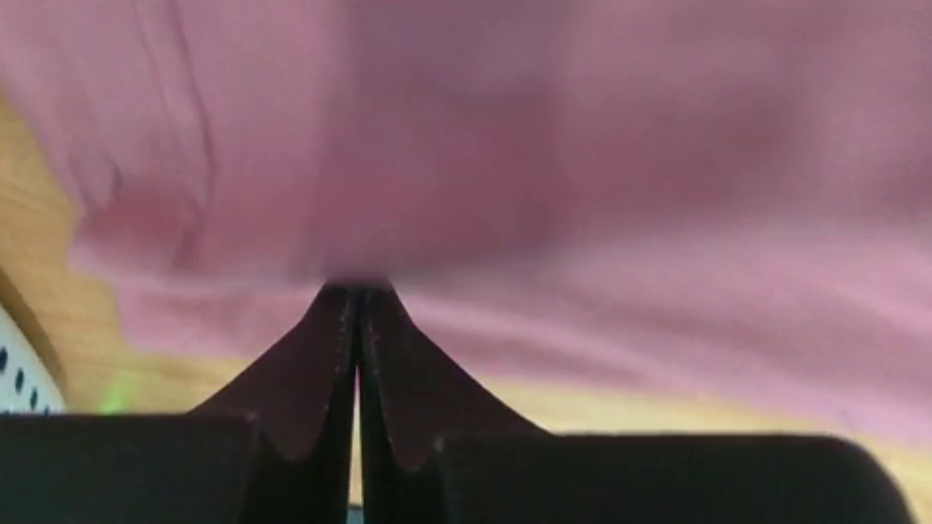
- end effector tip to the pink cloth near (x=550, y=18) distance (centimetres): 6.5
